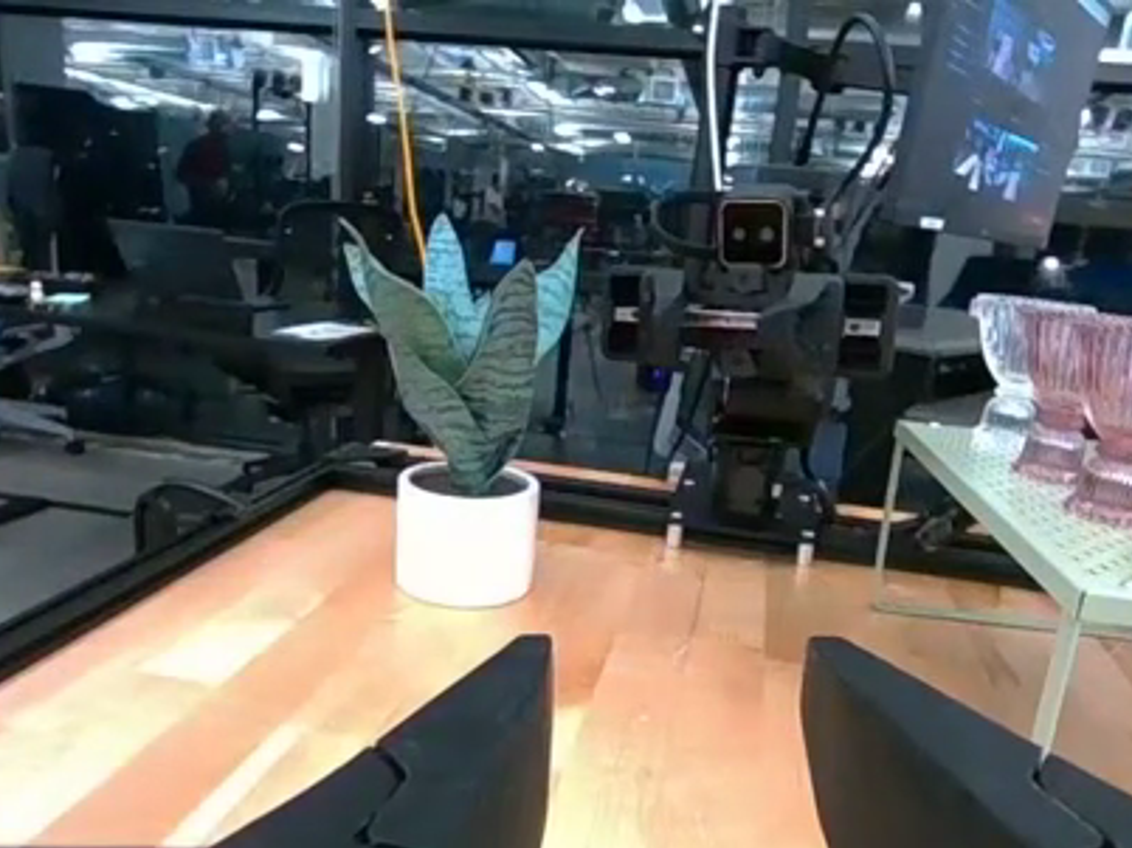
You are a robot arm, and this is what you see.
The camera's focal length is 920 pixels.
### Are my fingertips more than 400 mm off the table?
no

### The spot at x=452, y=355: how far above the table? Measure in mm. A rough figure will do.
161

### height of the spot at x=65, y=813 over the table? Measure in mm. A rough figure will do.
0

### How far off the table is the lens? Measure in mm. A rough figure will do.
252

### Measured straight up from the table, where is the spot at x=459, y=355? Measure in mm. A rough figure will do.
162

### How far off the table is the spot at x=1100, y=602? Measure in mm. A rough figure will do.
134

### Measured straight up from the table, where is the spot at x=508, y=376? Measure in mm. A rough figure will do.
151

